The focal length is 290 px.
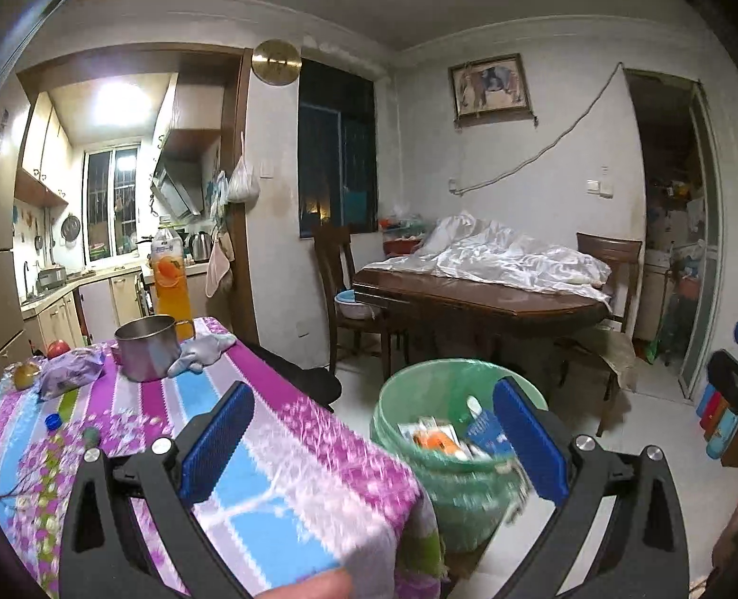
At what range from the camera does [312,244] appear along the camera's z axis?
5.838ft

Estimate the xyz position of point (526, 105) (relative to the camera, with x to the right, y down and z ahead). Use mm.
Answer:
(1006, -1262, 1361)

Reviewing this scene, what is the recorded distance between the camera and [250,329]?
5.143 feet

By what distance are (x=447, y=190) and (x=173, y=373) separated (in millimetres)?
2045

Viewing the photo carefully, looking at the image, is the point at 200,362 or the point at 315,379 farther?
the point at 315,379

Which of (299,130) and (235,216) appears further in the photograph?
(299,130)

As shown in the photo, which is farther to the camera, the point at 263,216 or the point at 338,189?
the point at 338,189

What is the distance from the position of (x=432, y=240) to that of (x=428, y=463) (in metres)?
1.689

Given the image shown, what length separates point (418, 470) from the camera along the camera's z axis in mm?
271

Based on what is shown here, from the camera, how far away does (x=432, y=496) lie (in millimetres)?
256

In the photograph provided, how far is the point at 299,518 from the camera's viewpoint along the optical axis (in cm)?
19.7

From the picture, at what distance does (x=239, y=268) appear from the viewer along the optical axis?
1.465m

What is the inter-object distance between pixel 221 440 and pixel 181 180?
2.440m

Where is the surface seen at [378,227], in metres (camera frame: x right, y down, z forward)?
(0.074, -0.558, 2.211)

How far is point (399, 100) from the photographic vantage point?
81.23 inches

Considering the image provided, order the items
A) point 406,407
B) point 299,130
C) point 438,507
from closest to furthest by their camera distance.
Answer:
1. point 438,507
2. point 406,407
3. point 299,130

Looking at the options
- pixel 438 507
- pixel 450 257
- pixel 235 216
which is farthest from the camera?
pixel 235 216

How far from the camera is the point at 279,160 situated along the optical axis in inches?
58.79

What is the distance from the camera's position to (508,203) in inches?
66.08

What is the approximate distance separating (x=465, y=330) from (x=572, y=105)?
1.688m

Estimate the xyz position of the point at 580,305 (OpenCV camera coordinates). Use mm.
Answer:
(611, 16, 676)

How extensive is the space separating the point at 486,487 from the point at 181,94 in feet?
7.016

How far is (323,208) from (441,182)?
0.899 metres
